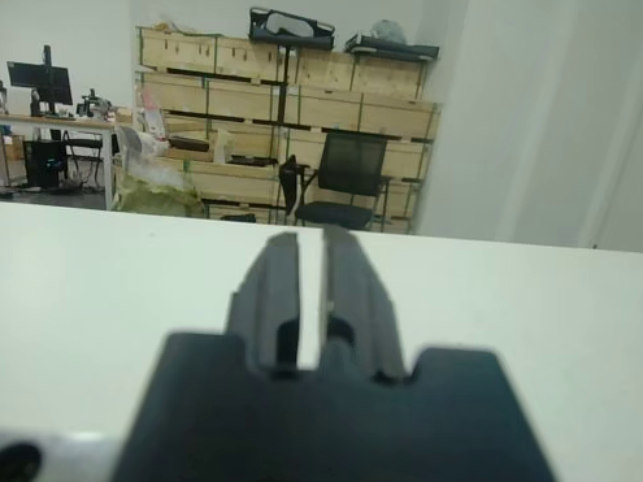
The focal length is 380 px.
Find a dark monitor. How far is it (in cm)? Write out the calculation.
Position in the image: (26, 76)
Edges: (11, 79), (69, 87)
Size in pixels = sqrt((69 - 11)**2 + (87 - 79)**2) = 59 px
Real size ~ 45.9 cm
Depth = focal length * real size / size in pixels = 380 * 45.9 / 59 = 295.6 cm
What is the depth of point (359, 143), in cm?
245.8
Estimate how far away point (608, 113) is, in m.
2.380
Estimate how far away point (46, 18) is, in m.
3.156
